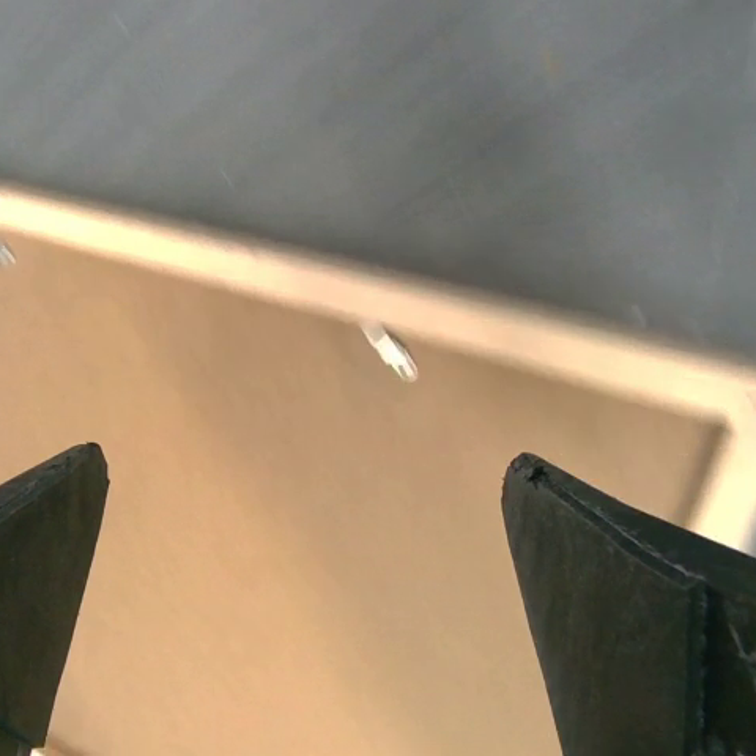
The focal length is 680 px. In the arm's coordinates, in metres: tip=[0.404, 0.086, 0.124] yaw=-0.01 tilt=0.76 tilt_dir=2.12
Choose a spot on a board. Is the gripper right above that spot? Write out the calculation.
Board: at (301, 622)
Going straight down, the gripper lands at: (443, 367)
Offset right in the picture ~ -0.061 m
Offset up in the picture ~ -0.126 m
Picture right, in the arm's axes = (cos(yaw), sin(yaw)) = (cos(-0.01), sin(-0.01)) = (1.000, -0.010)
Picture up, in the arm's axes = (-sin(yaw), cos(yaw)) = (0.010, 1.000)
Move = offset right * picture right + offset up * picture up = -0.061 * (1.000, -0.010) + (-0.126) * (0.010, 1.000) = (-0.062, -0.125) m
New position = tip + move = (0.404, 0.086) + (-0.062, -0.125) = (0.342, -0.039) m
Distance to move = sqrt((-0.062)**2 + (-0.125)**2) = 0.140 m
Lined up (within 0.02 m)? 0.140 >= 0.02, so no
